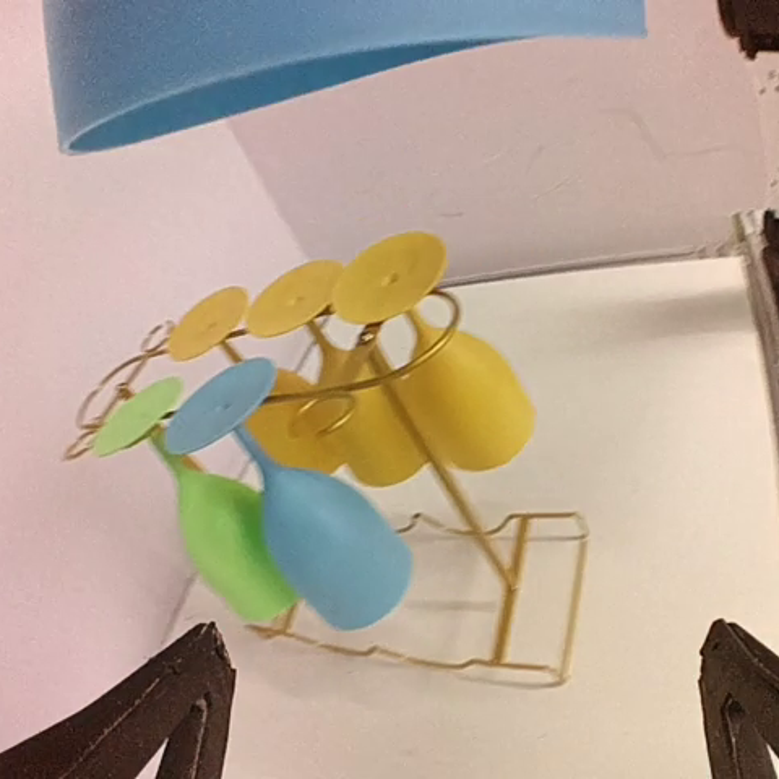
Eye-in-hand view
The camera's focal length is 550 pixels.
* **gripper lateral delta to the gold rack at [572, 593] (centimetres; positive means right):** 9
